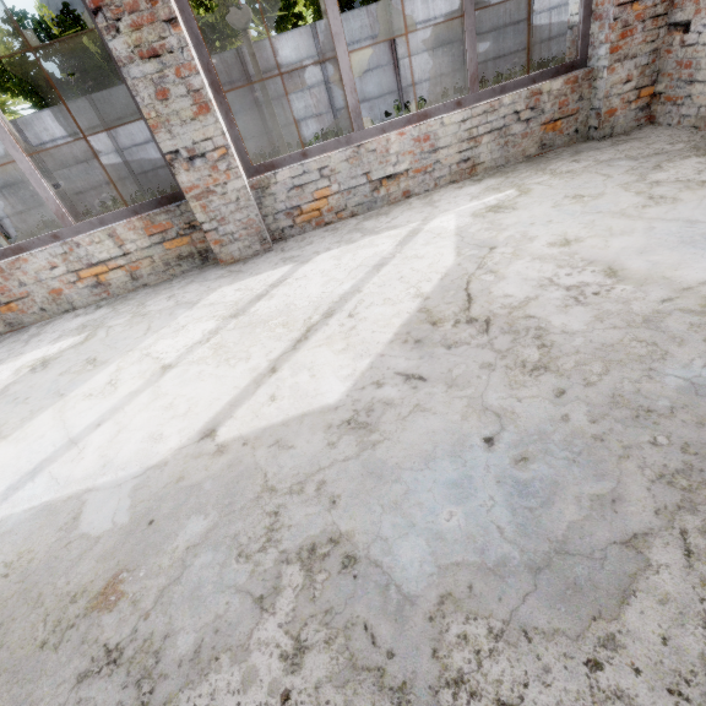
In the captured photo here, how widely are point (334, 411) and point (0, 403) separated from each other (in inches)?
117

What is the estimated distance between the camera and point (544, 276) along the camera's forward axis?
265 centimetres

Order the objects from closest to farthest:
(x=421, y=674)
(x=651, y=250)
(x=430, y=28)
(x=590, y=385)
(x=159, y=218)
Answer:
(x=421, y=674) → (x=590, y=385) → (x=651, y=250) → (x=159, y=218) → (x=430, y=28)

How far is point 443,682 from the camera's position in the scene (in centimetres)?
112

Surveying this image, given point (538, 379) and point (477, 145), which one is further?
point (477, 145)

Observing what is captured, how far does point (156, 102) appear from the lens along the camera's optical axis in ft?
11.7

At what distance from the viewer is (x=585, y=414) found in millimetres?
1712

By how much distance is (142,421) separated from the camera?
256 centimetres

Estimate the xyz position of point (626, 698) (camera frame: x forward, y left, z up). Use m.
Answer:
(0.99, -0.73, -0.92)

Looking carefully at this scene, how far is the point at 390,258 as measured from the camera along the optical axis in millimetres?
3510

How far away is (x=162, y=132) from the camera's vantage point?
12.1ft

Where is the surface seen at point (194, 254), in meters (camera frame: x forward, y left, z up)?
(4.51, 1.78, 1.10)

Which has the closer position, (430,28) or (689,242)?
(689,242)

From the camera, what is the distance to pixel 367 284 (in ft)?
10.6

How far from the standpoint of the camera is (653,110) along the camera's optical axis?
14.4ft

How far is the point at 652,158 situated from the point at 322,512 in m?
4.41

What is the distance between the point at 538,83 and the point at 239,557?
523cm

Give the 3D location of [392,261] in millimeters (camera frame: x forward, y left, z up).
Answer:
(3439, -353, 789)

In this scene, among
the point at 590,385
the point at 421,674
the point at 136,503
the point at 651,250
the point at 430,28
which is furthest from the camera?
the point at 430,28

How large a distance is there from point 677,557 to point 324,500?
4.19ft

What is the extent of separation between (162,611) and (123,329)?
2.97m

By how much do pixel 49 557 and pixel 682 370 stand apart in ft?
10.2
